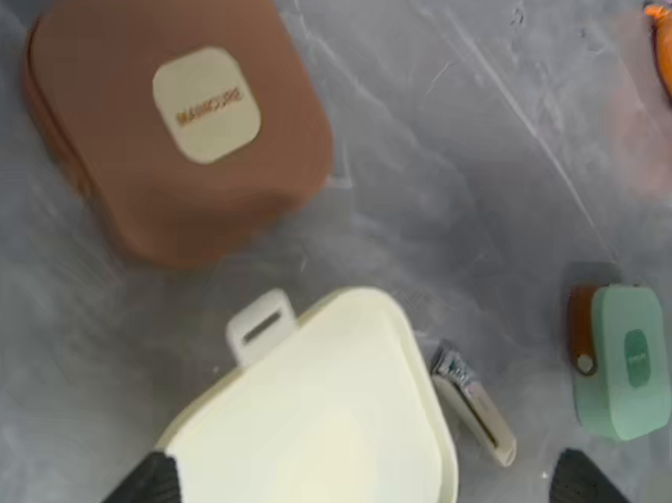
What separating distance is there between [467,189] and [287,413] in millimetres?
215

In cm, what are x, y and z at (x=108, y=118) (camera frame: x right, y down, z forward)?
(-8.1, -4.6, 18.9)

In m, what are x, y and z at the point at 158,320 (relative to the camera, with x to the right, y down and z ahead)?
(-0.071, 0.025, 0.223)

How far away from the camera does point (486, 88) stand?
14.36 inches

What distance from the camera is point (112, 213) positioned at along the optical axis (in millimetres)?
188

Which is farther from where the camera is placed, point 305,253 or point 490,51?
point 490,51

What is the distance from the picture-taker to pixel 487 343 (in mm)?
342

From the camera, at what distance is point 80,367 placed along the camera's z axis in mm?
206

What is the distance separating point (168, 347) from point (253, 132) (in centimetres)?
8.9

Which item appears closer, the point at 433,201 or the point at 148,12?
the point at 148,12

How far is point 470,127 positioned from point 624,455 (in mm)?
294

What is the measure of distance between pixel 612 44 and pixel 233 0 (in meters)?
0.446

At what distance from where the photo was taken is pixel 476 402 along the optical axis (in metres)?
0.330

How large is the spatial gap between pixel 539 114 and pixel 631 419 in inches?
9.08

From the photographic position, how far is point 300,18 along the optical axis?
27.1 centimetres

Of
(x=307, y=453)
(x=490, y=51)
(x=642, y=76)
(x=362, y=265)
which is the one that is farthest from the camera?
(x=642, y=76)

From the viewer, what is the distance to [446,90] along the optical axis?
33.8 centimetres

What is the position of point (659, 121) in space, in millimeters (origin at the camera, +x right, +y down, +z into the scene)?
(371, -139, 553)

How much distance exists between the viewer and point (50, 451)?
20.0 cm

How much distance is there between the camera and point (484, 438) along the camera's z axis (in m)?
0.329

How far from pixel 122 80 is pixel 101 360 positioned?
3.89 inches

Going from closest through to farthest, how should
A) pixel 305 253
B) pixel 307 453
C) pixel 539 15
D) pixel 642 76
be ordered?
pixel 307 453, pixel 305 253, pixel 539 15, pixel 642 76

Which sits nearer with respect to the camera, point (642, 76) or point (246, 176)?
point (246, 176)
